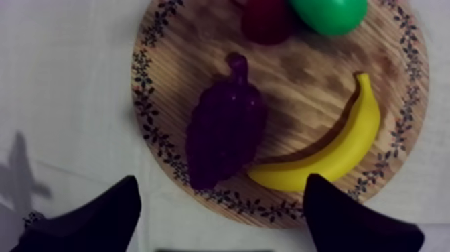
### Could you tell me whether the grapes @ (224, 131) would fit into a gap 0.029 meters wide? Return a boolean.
False

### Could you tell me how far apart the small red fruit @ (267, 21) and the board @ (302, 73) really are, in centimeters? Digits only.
6.6

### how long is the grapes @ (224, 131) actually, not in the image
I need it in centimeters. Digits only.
11.2

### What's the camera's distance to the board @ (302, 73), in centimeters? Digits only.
23.5

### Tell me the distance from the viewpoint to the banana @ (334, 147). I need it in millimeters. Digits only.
221

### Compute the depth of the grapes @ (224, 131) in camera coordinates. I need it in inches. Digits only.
8.2

